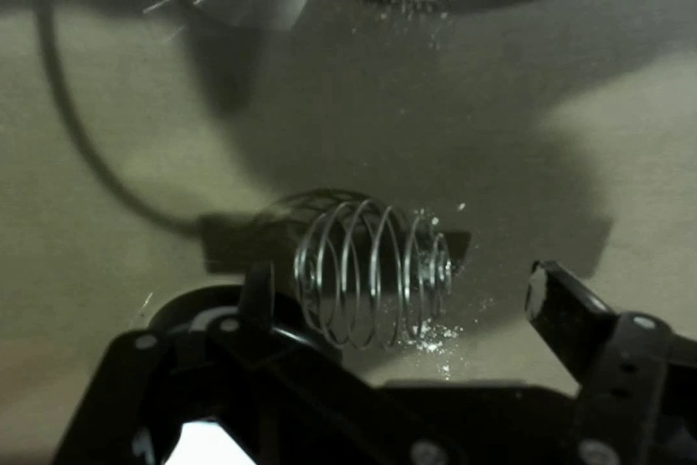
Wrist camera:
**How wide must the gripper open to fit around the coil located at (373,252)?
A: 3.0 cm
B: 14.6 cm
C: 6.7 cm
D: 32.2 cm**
C

